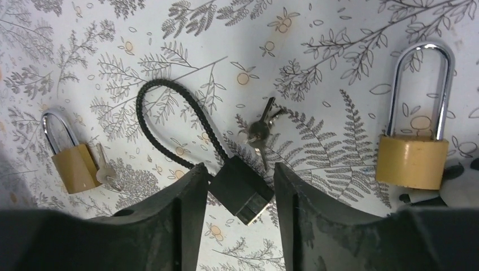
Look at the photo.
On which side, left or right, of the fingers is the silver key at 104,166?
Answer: left
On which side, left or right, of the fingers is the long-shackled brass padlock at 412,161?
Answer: right
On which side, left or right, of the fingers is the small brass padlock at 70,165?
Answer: left
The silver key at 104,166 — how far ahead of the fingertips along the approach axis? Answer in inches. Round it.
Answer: ~3 inches
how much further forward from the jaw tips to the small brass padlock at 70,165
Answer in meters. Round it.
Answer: ~0.07 meters
